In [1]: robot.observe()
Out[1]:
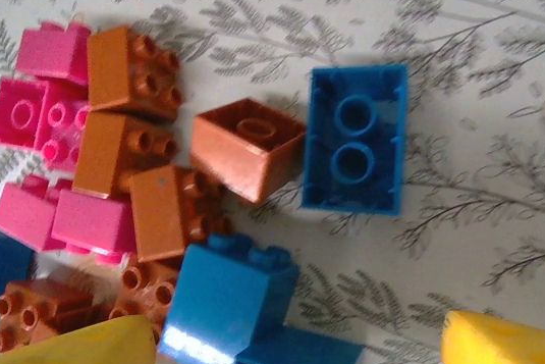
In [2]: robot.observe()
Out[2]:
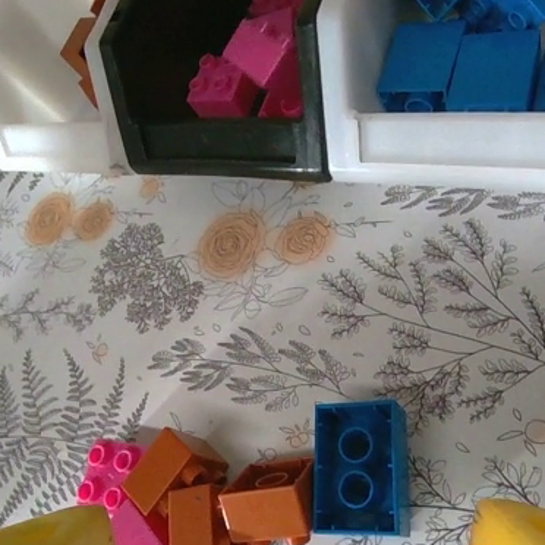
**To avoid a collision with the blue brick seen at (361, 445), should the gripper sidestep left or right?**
Left

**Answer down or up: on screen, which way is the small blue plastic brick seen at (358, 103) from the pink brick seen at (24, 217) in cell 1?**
Up

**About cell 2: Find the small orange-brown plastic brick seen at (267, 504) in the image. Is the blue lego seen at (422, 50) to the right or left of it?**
Right

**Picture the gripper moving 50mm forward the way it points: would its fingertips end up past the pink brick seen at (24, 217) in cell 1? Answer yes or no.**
No

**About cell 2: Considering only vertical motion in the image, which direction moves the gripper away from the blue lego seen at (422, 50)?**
Down

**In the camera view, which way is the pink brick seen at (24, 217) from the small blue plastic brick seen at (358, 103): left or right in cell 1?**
Left

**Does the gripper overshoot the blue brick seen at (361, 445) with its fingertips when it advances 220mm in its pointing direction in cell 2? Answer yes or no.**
Yes

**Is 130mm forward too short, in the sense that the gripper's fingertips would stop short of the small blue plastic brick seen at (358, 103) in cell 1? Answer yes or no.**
No

